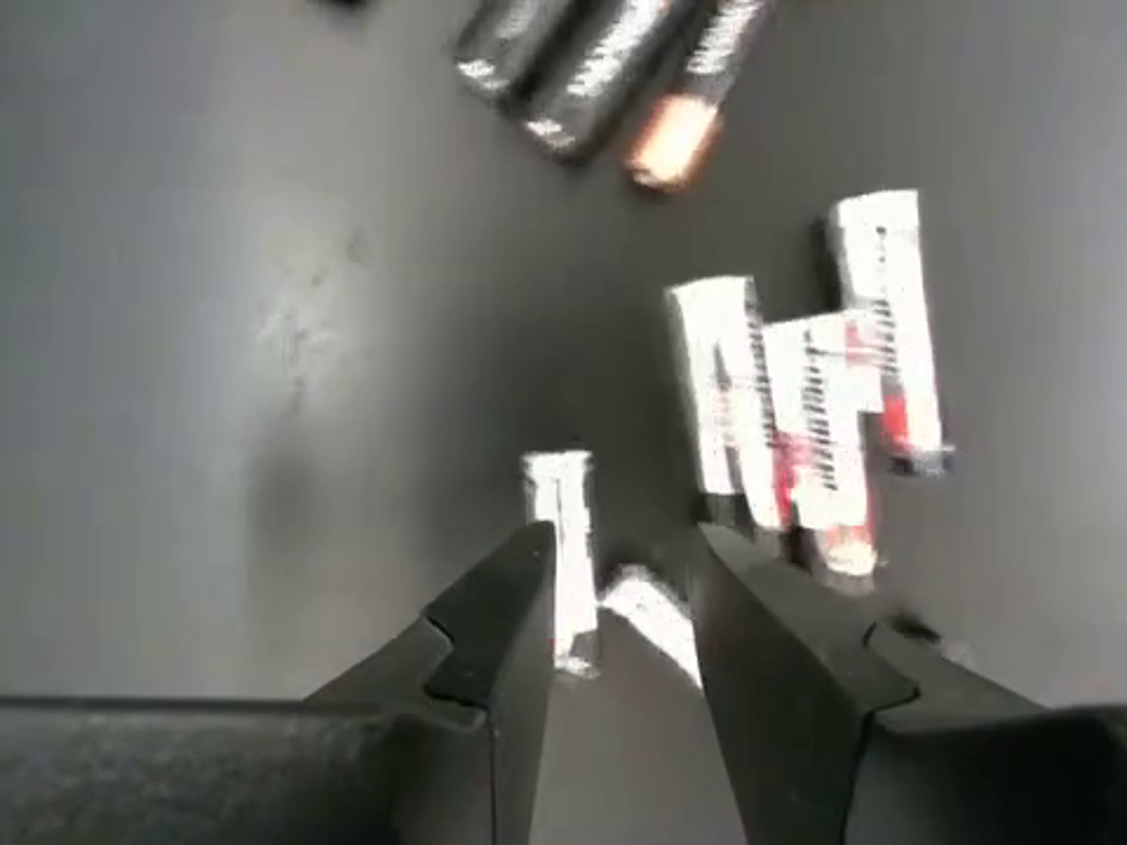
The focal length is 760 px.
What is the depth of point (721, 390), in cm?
12.8
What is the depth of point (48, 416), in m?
0.130
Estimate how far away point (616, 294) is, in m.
0.133
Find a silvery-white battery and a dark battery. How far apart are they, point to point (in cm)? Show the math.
Silvery-white battery: pixel (555, 470), depth ≈ 13.7 cm
Dark battery: pixel (679, 132), depth ≈ 12.2 cm
Difference in the image plane ≈ 5.9 cm
Depth difference = 13.7 - 12.2 = 1.5 cm
Straight-line distance = sqrt(difference in the image plane^2 + depth difference^2) = sqrt(5.9^2 + 1.5^2) = 6.1 cm
